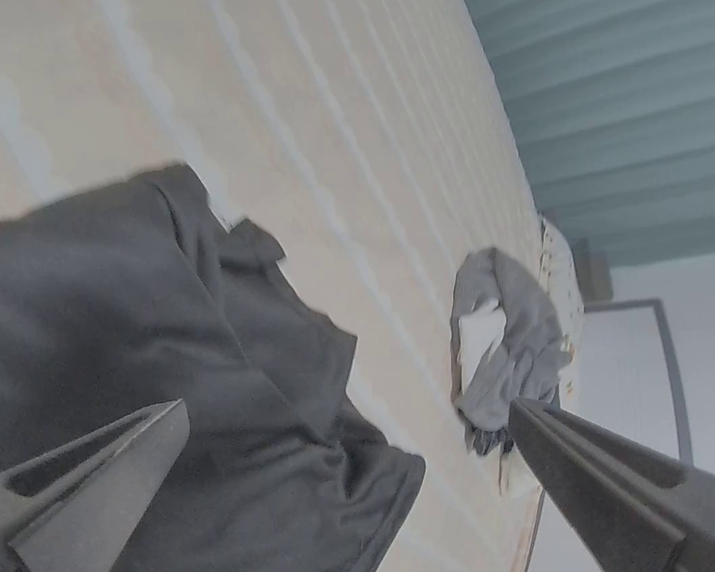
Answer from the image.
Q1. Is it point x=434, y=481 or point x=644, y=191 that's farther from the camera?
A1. point x=644, y=191

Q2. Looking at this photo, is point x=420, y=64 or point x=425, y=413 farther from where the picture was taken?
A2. point x=420, y=64

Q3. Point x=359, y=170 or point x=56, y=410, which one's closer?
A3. point x=56, y=410

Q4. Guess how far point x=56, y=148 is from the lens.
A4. 4.7 in

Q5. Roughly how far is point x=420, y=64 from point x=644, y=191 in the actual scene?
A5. 55.9 in

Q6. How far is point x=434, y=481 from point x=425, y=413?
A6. 3.7 in

